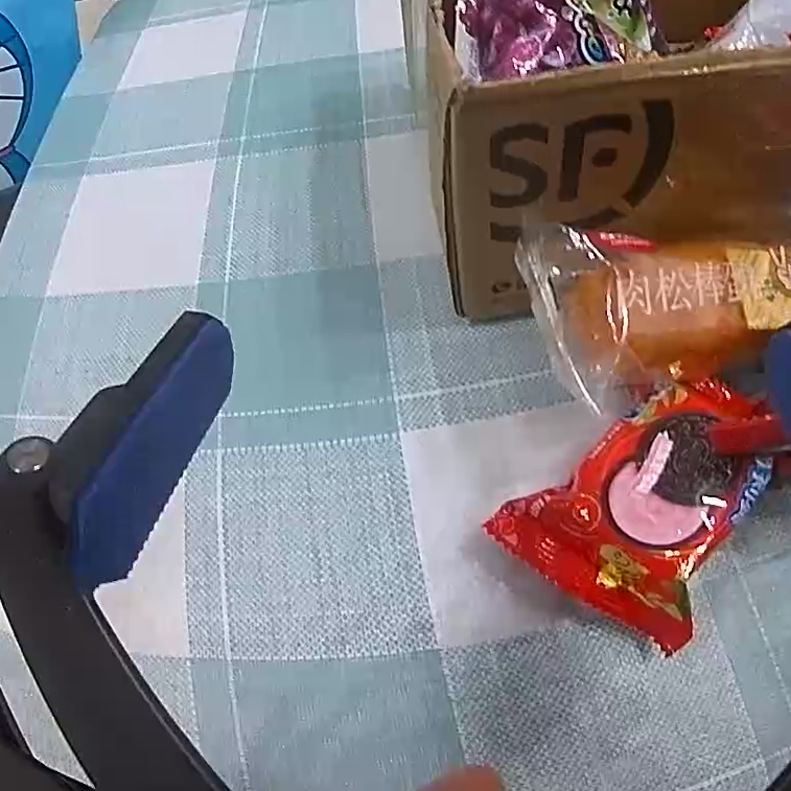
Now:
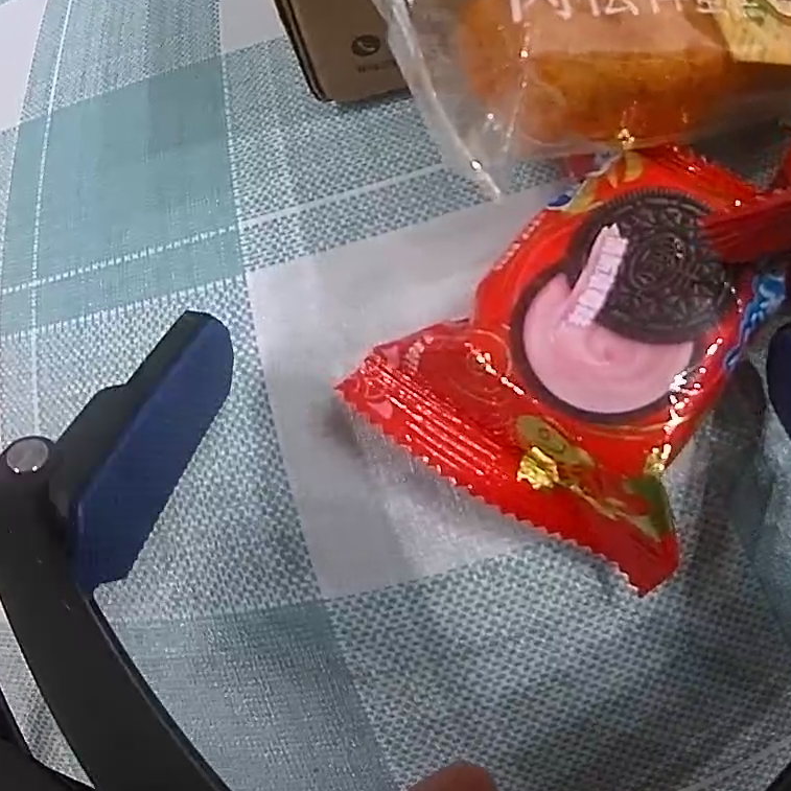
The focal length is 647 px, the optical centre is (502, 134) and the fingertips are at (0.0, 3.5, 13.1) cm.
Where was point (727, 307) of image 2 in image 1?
[730, 486]
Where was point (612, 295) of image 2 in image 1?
[663, 475]
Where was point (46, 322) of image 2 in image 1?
[231, 445]
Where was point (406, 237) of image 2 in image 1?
[519, 420]
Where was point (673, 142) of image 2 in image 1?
[705, 375]
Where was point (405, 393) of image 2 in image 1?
[528, 530]
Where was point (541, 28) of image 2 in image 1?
[633, 321]
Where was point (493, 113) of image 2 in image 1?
[599, 364]
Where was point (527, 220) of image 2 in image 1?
[610, 426]
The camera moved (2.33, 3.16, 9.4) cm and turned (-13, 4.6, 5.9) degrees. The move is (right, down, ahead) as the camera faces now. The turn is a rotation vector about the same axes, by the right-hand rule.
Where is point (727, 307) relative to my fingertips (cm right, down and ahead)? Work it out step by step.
In image 1: (730, 486)
Lens distortion: too large to triangulate
Depth ≈ 13.8 cm
Right of the camera ≈ 5.2 cm
Down from the camera ≈ 4.0 cm
From the fingertips = (right, down, depth) - fingertips = (5.2, 4.0, 13.8) - (0.0, 3.5, 13.1) = (5.2, 0.5, 0.7) cm
Between the fingers? no
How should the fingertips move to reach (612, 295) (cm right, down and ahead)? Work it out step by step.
In image 1: (663, 475)
Lens distortion: too large to triangulate
Depth ≈ 14.1 cm
Right of the camera = (x - centre x) · depth / focal length = (612 - 502) · 14.1 / 647 = 2.4 cm
Down from the camera = (y - centre y) · depth / focal length = (295 - 134) · 14.1 / 647 = 3.5 cm
From the fingertips = (right, down, depth) - fingertips = (2.4, 3.5, 14.1) - (0.0, 3.5, 13.1) = (2.4, 0.0, 1.0) cm
Between the fingers? maybe
